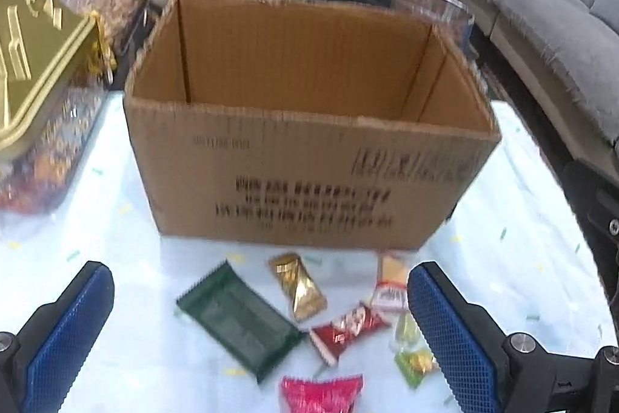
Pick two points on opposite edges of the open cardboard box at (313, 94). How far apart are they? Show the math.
Physical size: about 20.3 cm
Edge pixels: (304, 245), (319, 1)
Apparent size = sqrt((319 - 304)^2 + (245 - 1)^2) = 244 px
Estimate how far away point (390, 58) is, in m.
0.322
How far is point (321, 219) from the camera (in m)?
0.270
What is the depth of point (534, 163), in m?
0.387
